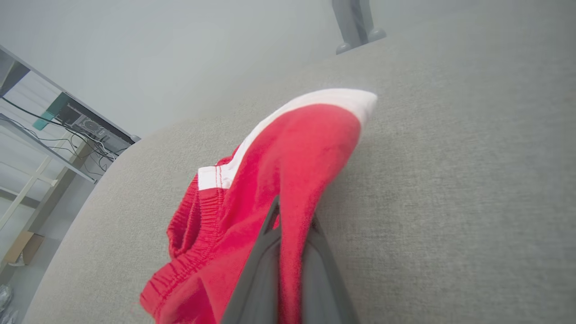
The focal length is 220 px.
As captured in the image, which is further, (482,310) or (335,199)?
(335,199)

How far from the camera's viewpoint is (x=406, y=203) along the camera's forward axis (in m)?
0.140

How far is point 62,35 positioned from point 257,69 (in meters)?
0.584

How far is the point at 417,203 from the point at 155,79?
79.8 cm

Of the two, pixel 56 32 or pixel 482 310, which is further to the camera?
pixel 56 32

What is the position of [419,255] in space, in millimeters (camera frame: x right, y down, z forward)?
(72, 51, 120)

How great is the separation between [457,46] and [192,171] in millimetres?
324

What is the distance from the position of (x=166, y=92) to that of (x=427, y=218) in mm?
813

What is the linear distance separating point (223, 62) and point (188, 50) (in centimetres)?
9.8

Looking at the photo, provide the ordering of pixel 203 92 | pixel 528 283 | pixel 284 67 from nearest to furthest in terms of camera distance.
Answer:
pixel 528 283, pixel 284 67, pixel 203 92

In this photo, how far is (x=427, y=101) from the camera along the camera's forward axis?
0.605 ft

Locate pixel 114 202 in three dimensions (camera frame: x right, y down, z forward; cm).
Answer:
(-28.6, 6.7, 36.3)

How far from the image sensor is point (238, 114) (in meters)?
0.322

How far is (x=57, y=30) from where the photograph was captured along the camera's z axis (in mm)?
595

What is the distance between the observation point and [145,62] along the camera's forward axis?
64.4cm

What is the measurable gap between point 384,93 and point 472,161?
102 millimetres

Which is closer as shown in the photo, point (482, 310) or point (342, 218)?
point (482, 310)

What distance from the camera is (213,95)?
70.5cm

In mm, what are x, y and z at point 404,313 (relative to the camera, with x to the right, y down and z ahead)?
(59, 76, 109)

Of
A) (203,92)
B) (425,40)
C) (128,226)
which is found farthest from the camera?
(203,92)

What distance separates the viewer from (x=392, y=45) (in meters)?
0.250

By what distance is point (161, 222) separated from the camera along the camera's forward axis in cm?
25.3

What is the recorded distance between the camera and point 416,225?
130 millimetres
